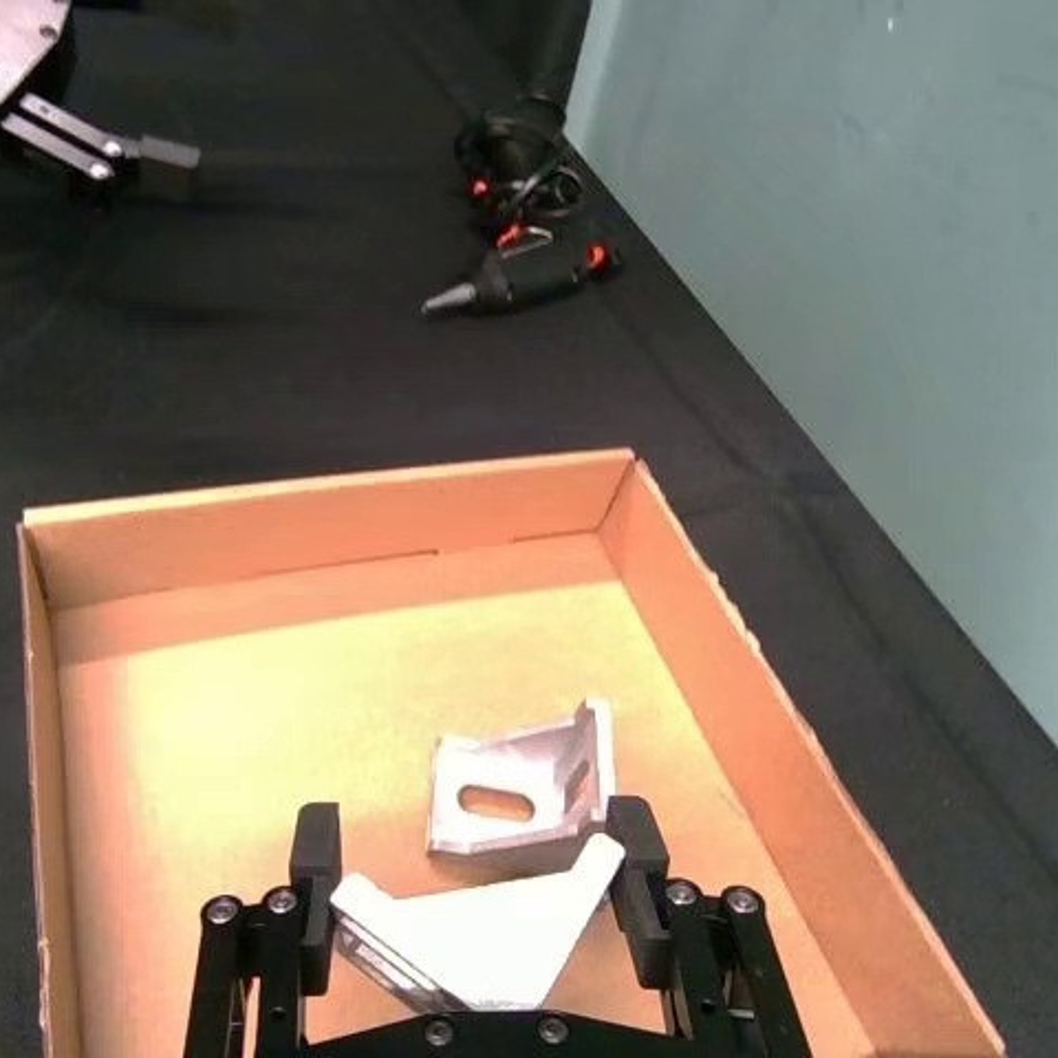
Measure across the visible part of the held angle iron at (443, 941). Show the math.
Physical size ≈ 4.1 cm
Edge pixels: (348, 957), (594, 916)
Size in pixels = √((594 − 348)² + (957 − 916)²) = 249 px
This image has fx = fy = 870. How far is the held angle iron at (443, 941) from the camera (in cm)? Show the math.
Depth = focal length × physical size ÷ size in pixels = 870 × 4.1 ÷ 249 = 14.3 cm
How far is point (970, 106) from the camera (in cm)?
58.2
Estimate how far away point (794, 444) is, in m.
0.392
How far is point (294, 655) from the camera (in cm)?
27.6
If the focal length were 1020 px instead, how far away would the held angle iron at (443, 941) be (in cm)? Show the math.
Depth = focal length × physical size ÷ size in pixels = 1020 × 4.1 ÷ 249 = 16.8 cm
